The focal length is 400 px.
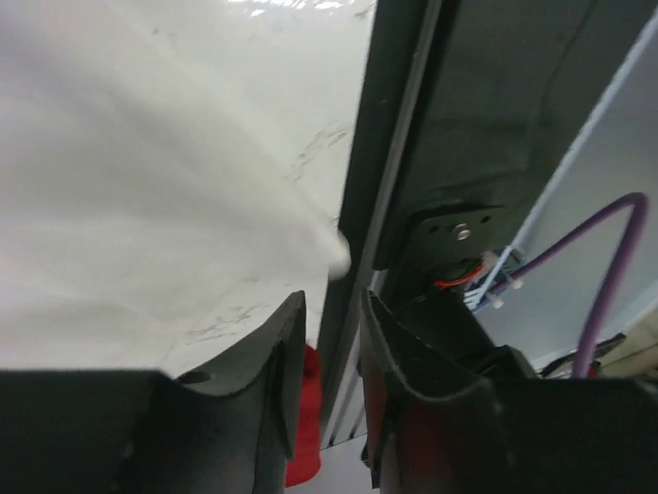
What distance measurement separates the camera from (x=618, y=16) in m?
0.19

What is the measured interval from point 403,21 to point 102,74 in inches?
4.54

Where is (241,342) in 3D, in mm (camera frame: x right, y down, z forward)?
(-23, 22, 97)

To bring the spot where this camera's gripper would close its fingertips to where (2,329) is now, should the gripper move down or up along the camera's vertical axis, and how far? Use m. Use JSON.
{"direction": "down", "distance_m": 0.021}

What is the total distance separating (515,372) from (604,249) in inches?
9.75

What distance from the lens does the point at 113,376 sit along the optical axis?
3.5cm

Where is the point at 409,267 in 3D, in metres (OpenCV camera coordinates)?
(0.050, 0.012, 0.272)

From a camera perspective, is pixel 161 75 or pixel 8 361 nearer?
pixel 161 75

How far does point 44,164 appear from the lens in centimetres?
14.6

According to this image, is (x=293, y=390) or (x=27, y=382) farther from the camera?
(x=293, y=390)

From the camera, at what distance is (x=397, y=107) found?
0.20m

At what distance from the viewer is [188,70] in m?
0.14

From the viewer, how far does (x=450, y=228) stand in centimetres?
25.5

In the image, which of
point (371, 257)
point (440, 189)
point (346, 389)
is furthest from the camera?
point (346, 389)

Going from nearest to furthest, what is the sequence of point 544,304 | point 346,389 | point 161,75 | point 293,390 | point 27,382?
point 27,382 → point 293,390 → point 161,75 → point 346,389 → point 544,304

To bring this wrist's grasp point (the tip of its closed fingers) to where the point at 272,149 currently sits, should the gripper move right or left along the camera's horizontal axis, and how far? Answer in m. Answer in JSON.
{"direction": "left", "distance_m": 0.026}

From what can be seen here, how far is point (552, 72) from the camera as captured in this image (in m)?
0.20

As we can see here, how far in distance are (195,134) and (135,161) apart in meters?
0.03

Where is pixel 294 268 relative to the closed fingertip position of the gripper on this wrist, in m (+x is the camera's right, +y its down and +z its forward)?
(-0.023, -0.007, 0.094)

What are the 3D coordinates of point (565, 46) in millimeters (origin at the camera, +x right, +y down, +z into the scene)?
(111, -97, 192)

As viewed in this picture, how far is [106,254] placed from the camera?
7.29 inches

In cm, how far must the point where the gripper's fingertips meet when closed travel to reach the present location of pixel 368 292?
1.4

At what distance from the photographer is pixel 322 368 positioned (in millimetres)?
375

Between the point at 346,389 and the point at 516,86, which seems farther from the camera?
the point at 346,389

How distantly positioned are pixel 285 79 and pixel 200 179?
56 millimetres

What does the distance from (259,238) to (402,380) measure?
0.508ft

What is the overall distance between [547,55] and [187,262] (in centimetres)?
20.5
